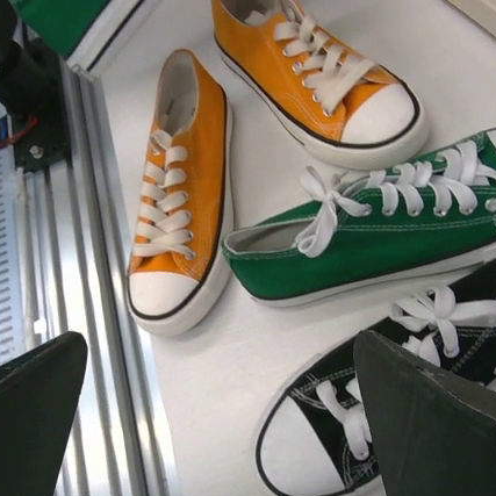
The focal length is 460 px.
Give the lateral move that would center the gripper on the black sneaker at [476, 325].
Right: 14.4 cm
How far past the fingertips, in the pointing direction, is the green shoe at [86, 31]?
26.2 cm
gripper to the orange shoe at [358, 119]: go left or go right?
Right
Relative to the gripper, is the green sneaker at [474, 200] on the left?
No
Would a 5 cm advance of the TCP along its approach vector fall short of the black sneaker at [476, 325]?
Yes
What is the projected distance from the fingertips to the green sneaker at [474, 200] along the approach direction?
15.3 cm
